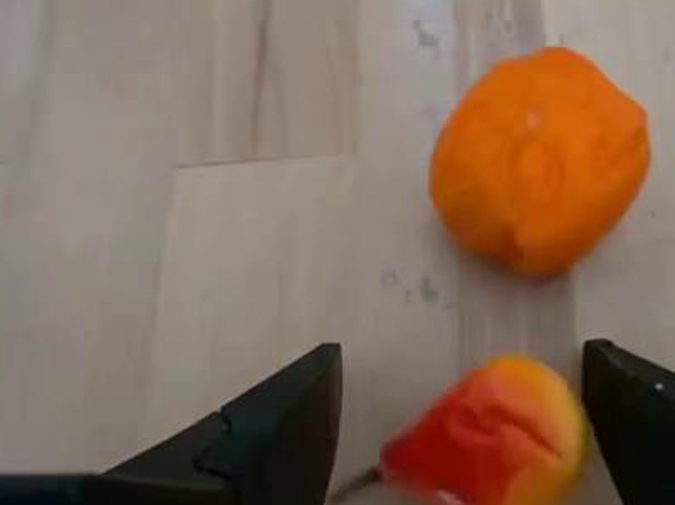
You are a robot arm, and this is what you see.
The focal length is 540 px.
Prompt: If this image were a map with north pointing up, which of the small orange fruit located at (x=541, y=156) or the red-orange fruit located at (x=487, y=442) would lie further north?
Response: the small orange fruit

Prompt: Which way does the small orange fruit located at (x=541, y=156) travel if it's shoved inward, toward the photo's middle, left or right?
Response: left

